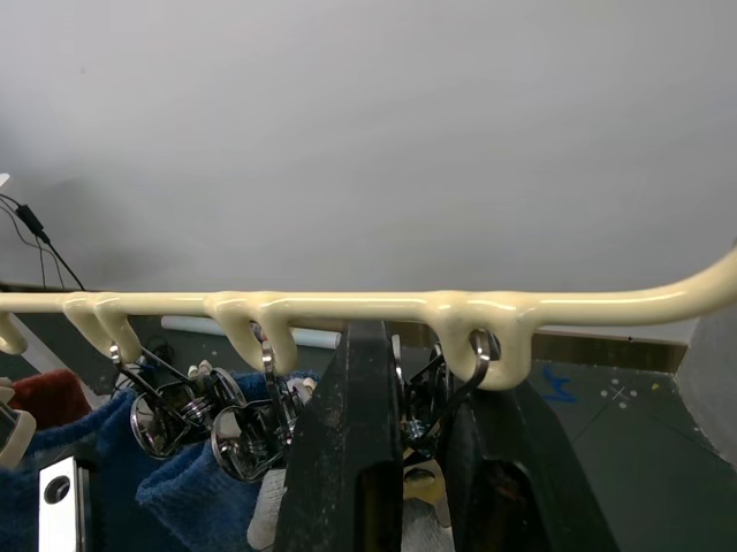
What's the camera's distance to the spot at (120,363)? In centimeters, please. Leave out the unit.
10.0
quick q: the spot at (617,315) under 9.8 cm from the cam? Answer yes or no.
Yes.
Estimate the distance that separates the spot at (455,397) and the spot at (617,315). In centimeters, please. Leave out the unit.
2.6
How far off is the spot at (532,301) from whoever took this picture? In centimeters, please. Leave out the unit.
6.5
